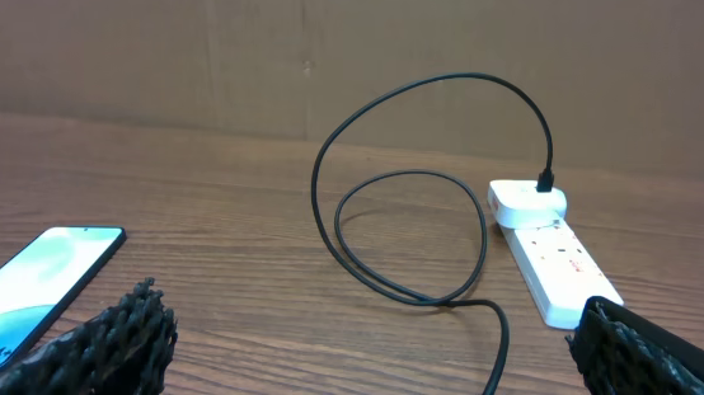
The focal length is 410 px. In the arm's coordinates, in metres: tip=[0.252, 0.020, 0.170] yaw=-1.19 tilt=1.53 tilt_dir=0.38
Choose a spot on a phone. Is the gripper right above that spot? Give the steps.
Phone: at (29, 291)
Where the gripper would land: below the picture
Gap right in the picture ≈ -0.270 m
Gap up in the picture ≈ 0.171 m
Picture right, in the arm's axes = (cos(yaw), sin(yaw)) = (cos(-1.19), sin(-1.19)) = (0.372, -0.928)
Picture up, in the arm's axes = (-sin(yaw), cos(yaw)) = (0.928, 0.372)
Move = gap right * picture right + gap up * picture up = -0.270 * (0.372, -0.928) + 0.171 * (0.928, 0.372) = (0.058, 0.314) m
Target = tip + move = (0.252, 0.020) + (0.058, 0.314) = (0.310, 0.334) m
Distance to move = sqrt(0.058^2 + 0.314^2) = 0.319 m
Lined up (within 0.02 m)? 0.319 >= 0.02, so no
